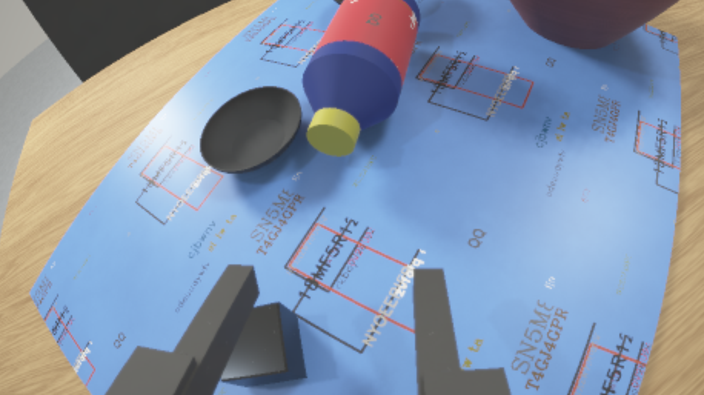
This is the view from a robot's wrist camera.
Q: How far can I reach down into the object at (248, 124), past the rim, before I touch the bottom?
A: 19 mm
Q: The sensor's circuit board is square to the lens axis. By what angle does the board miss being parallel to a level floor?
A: 34°
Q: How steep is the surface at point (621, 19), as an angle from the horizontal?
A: 60°
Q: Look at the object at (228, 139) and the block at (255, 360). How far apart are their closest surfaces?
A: 96 mm
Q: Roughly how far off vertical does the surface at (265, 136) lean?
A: 90°
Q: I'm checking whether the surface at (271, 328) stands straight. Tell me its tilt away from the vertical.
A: 89°
